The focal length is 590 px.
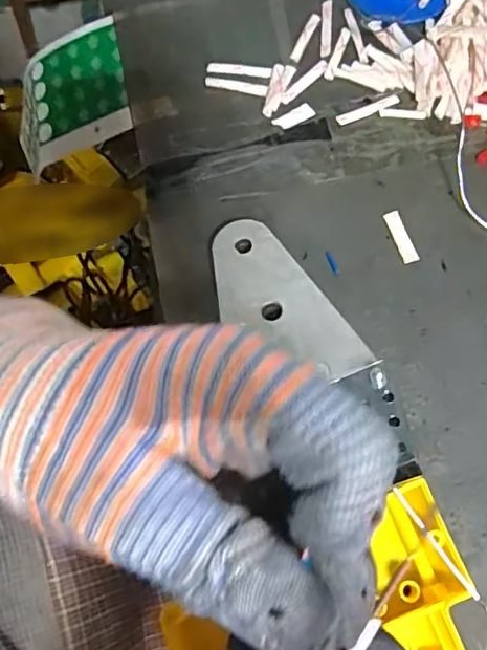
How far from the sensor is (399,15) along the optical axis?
0.323 m

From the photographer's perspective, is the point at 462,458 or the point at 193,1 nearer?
the point at 462,458

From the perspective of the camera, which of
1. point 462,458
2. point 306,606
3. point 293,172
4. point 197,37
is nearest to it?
point 306,606

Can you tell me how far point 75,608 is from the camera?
30.6 cm

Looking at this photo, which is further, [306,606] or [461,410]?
[461,410]

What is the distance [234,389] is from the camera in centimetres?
13.3

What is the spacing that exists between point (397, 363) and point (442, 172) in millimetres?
103

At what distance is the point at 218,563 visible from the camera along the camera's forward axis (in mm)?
125

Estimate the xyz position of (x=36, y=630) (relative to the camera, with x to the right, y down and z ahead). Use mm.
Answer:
(-99, 148, 289)

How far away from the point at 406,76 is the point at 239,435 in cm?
25.1

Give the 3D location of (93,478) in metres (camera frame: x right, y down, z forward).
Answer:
(-0.032, 0.034, 0.131)

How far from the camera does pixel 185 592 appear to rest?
0.127 metres

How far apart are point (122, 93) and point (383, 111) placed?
0.138 metres

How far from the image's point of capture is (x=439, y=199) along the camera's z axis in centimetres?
28.9

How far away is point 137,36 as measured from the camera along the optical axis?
0.333 metres

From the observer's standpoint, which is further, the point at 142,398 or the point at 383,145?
the point at 383,145

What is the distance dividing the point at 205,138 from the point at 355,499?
0.768 ft

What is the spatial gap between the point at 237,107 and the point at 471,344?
0.171 m

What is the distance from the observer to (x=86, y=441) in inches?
5.28

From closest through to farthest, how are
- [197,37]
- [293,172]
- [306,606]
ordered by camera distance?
[306,606] → [293,172] → [197,37]

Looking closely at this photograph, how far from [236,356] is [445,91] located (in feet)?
0.769

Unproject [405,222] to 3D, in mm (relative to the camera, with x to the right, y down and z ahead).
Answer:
(80, -50, 287)

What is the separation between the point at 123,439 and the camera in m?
0.134
